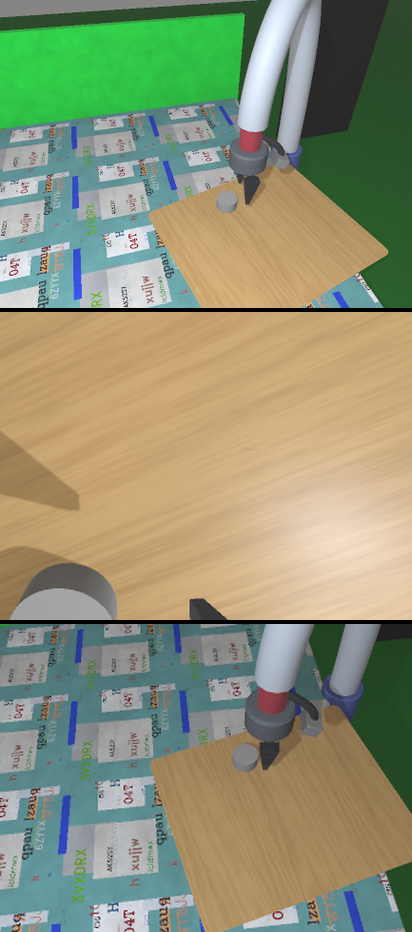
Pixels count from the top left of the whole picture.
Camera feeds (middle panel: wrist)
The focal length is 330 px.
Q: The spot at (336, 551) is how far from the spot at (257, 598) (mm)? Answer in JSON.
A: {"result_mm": 46}
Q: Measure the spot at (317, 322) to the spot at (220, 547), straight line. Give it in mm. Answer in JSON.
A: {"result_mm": 105}
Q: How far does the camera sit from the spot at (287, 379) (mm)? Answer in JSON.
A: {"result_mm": 165}
